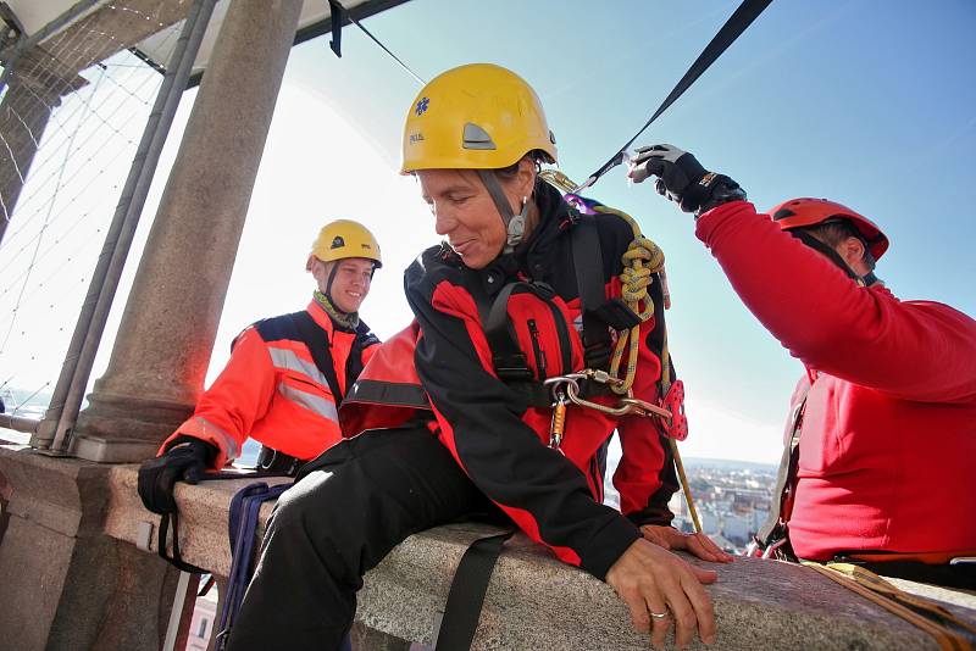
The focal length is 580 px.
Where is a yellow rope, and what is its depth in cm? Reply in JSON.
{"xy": [633, 298], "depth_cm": 102.7}
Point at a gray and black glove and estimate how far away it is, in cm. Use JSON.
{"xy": [683, 178], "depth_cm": 114.0}
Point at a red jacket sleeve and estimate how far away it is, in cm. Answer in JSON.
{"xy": [233, 399], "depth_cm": 162.5}
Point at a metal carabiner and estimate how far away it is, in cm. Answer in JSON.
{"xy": [558, 423], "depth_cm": 94.2}
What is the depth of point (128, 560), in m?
1.51
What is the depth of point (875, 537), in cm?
97.0
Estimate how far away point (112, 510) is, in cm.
148.0
